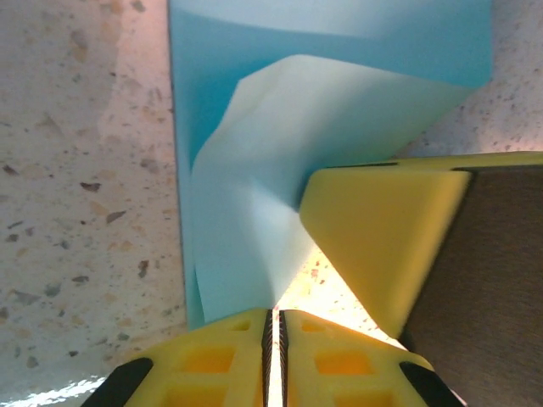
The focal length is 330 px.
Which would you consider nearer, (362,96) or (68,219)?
(68,219)

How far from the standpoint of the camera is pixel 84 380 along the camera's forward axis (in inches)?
2.94

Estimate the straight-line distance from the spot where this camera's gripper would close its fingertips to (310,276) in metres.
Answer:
0.021

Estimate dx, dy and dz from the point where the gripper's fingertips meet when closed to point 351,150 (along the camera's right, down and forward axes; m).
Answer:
(0.022, -0.050, 0.003)

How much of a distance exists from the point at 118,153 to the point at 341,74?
2.25 inches

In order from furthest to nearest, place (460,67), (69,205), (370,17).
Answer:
(460,67), (370,17), (69,205)

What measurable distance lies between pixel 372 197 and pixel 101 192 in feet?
0.178

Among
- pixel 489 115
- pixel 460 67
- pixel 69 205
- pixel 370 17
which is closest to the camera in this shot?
pixel 69 205

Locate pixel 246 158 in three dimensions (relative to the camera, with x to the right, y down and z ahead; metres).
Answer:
(-0.006, -0.011, 0.078)

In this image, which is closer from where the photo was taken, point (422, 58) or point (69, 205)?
point (69, 205)

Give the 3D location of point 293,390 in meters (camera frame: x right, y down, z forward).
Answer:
(0.004, 0.031, 0.055)

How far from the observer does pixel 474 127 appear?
0.433 feet

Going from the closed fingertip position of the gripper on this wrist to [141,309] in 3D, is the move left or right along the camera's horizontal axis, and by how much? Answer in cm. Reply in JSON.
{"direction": "left", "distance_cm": 3.2}

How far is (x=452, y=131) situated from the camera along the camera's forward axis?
4.87 inches

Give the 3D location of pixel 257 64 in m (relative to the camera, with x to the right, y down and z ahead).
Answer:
(-0.003, -0.030, 0.071)

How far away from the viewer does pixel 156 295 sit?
77mm

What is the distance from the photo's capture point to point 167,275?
0.077m

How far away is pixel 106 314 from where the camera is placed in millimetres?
72

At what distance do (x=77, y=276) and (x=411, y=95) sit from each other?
103 mm

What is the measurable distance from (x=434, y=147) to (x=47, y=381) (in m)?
0.133

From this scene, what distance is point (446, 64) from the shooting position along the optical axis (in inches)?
4.21

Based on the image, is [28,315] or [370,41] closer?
[28,315]

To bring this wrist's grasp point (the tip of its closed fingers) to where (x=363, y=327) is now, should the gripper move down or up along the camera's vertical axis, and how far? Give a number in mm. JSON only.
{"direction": "down", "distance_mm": 18}

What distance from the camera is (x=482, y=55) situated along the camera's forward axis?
4.59 inches

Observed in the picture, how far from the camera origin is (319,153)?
90 mm

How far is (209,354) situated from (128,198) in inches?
1.42
